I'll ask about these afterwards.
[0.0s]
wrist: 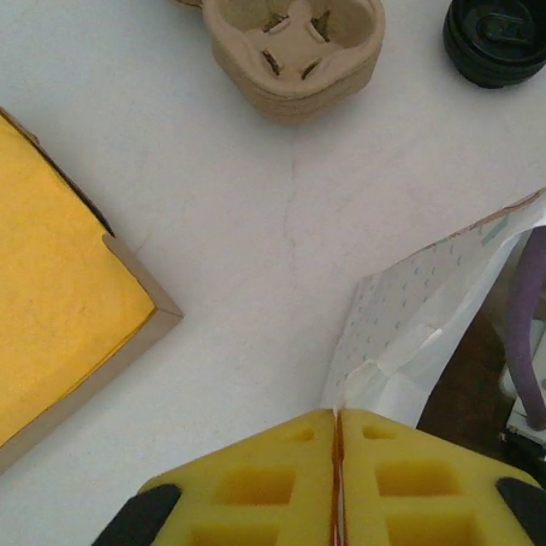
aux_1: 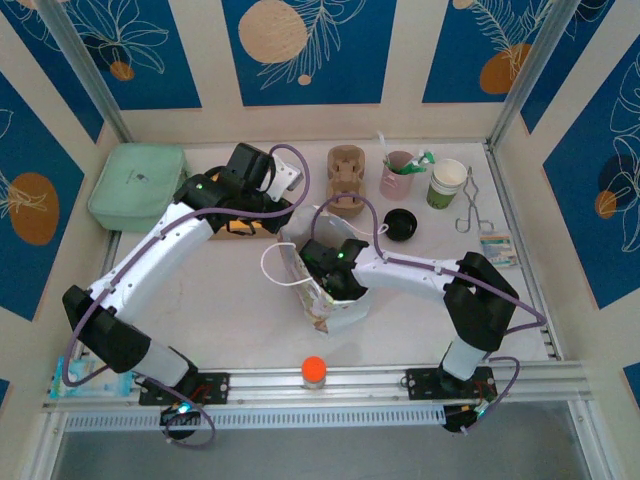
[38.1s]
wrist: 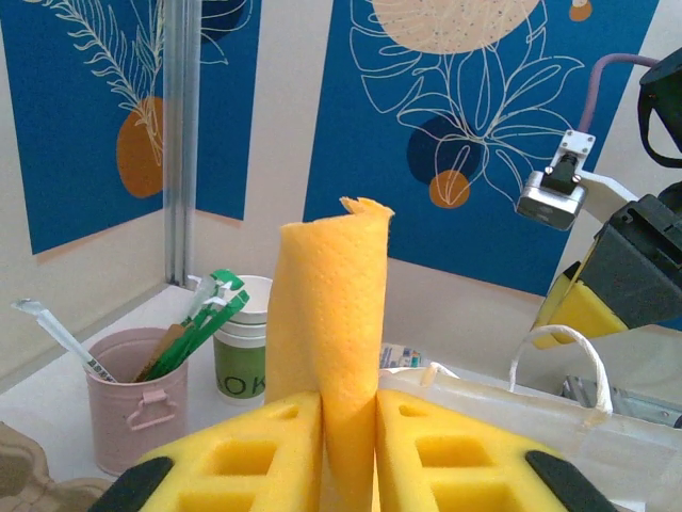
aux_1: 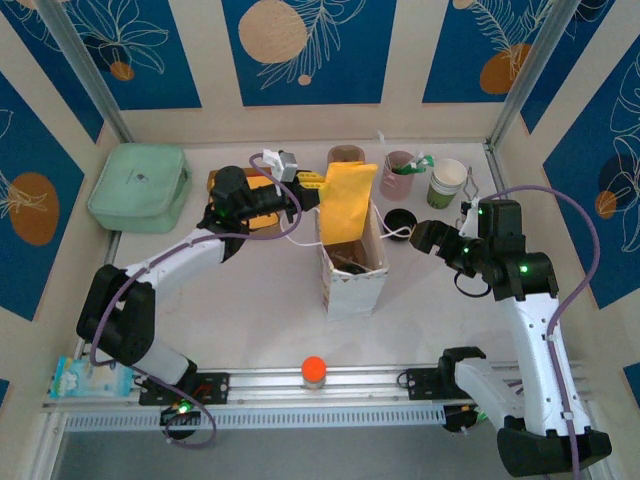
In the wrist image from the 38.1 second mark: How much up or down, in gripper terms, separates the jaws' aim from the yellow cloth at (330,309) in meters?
On the wrist cam picture, the yellow cloth at (330,309) is away from where the fingers aim, vertically, by 0.025 m up.
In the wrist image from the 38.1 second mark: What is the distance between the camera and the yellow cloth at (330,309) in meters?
The distance between the lens and the yellow cloth at (330,309) is 0.085 m.
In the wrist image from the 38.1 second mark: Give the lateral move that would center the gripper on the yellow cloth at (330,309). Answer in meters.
Compared with the fingertips, the yellow cloth at (330,309) sits off to the side by 0.004 m to the left.
